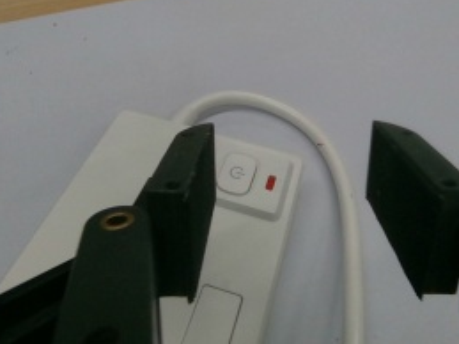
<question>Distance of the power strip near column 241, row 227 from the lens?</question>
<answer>14.2 centimetres</answer>
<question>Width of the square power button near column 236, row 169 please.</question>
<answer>1.3 centimetres</answer>
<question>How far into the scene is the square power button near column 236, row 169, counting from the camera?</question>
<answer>15.5 centimetres</answer>
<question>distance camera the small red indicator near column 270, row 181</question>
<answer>15.3 centimetres</answer>
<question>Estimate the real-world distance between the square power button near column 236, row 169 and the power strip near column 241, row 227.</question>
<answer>2.4 centimetres</answer>
